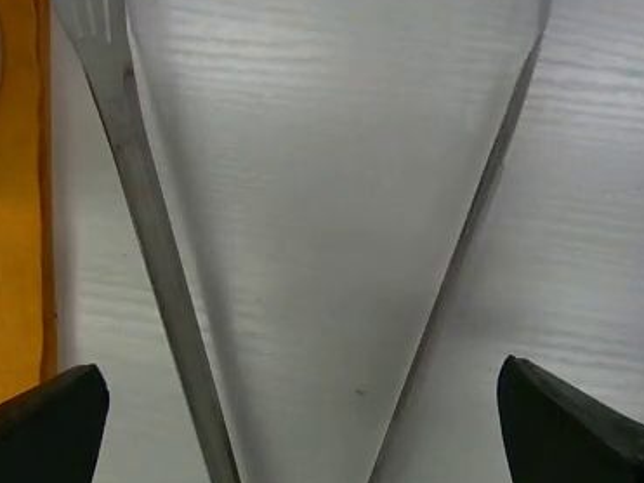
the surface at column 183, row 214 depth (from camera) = 22 cm.
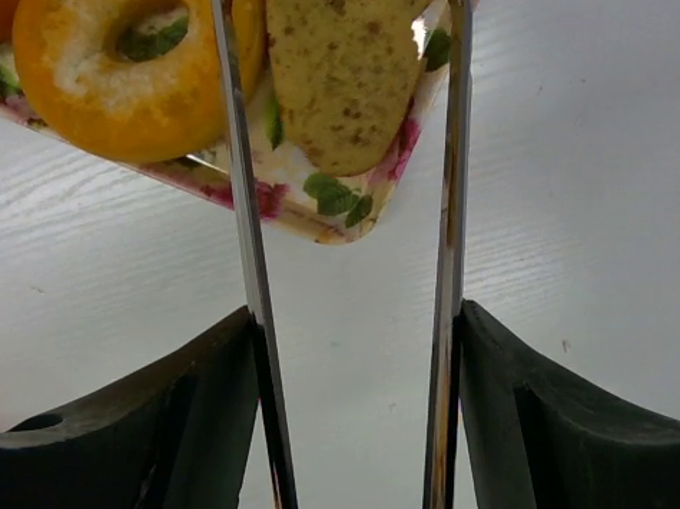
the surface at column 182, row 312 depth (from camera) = 27 cm.
